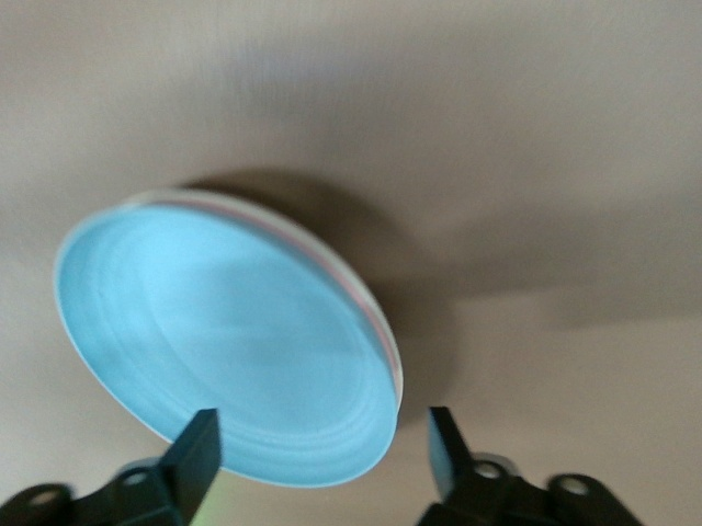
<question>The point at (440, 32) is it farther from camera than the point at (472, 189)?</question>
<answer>No</answer>
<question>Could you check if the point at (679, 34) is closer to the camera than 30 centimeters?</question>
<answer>Yes</answer>
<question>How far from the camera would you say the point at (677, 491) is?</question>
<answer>24.3 centimeters</answer>
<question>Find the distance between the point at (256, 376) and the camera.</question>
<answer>25.3 centimeters</answer>
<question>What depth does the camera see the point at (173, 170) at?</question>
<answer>20.9 centimeters</answer>
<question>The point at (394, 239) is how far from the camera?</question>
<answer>21.2 centimeters</answer>
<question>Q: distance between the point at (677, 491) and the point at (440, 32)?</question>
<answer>28.0 centimeters</answer>
